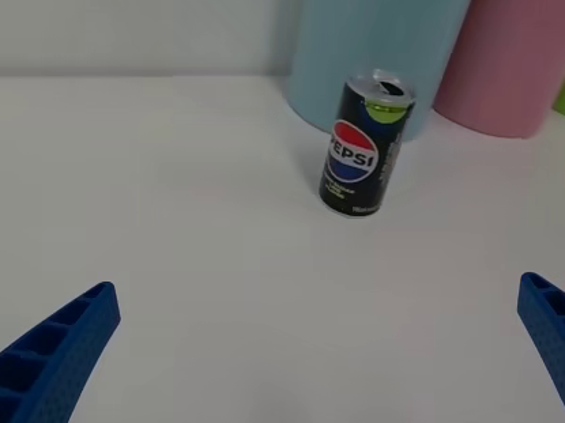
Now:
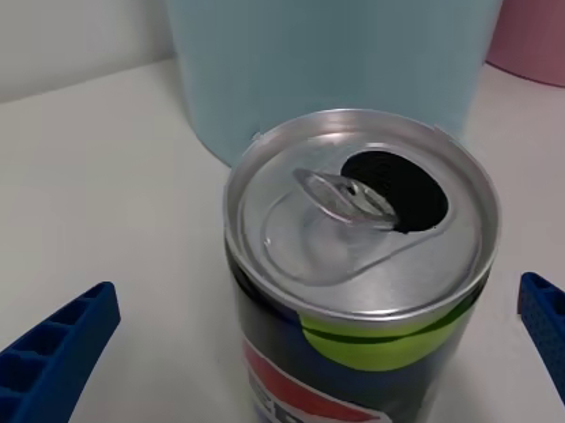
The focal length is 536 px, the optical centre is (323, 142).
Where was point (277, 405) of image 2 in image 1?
[344, 147]
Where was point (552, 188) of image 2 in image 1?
[456, 161]
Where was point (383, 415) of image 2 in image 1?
[376, 149]
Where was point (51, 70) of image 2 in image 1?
[222, 67]
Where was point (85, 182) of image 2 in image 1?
[241, 114]
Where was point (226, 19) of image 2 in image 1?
[331, 50]
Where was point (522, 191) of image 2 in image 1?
[442, 159]
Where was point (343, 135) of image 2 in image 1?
[378, 75]
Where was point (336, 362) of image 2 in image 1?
[370, 116]
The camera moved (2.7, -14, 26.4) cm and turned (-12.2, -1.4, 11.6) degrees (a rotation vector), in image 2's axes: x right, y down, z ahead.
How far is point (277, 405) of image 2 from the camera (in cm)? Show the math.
Same point in image 1: (344, 147)
Lens distortion: small
With the camera's turn undone = (344, 147) rotated by (12.2, 1.4, -11.6) degrees = (347, 26)
Shift in y = 26 − 405 = -379 px
Pixels from centre = 26 − 142 = -116 px
Depth = (focal length × move down − pixels from centre × move ahead) ÷ shift = (536 × (-14) − (-116) × 26.4) ÷ (-379) = (-7504 − (-3062.4)) ÷ (-379) = -4441.6 ÷ (-379) = 11.7 cm
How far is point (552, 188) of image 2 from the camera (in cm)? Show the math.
Same point in image 1: (456, 161)
Lens distortion: small
With the camera's turn undone = (456, 161) rotated by (12.2, 1.4, -11.6) degrees = (462, 17)
Shift in y = 17 − 188 = -171 px
Pixels from centre = 17 − 142 = -125 px
Depth = (focal length × move down − pixels from centre × move ahead) ÷ shift = (536 × (-14) − (-125) × 26.4) ÷ (-171) = (-7504 − (-3300)) ÷ (-171) = -4204 ÷ (-171) = 24.6 cm
